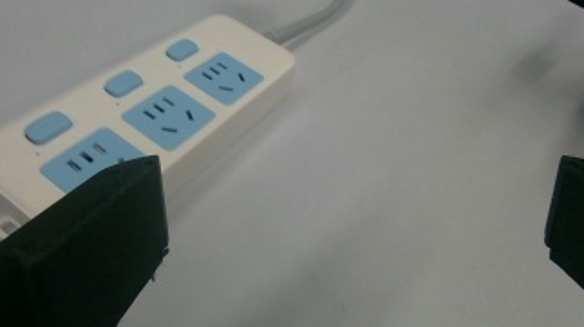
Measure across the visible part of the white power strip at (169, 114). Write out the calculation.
Physical size ~ 16.6 cm
Endpoints: (4, 204), (287, 52)
Apparent size = sqrt((287 - 4)**2 + (204 - 52)**2) = 321 px
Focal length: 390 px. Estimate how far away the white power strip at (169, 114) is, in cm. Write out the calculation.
Depth = focal length * physical size / apparent size = 390 * 16.6 / 321 = 20.2 cm
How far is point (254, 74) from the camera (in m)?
0.234
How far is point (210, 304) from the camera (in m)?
0.176
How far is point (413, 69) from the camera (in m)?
0.324
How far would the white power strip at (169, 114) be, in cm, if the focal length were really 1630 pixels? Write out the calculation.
Depth = focal length * physical size / apparent size = 1630 * 16.6 / 321 = 84.3 cm
